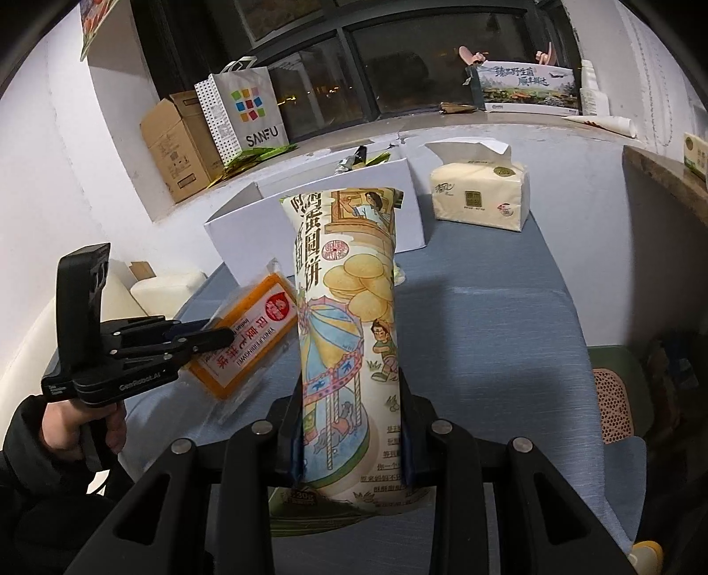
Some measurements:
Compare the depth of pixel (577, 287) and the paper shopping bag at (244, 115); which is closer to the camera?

Pixel (577, 287)

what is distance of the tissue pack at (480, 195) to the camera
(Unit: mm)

305 mm

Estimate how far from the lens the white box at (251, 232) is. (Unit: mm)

334 mm

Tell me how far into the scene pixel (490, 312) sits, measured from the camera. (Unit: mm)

229 mm

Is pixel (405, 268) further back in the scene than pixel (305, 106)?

No

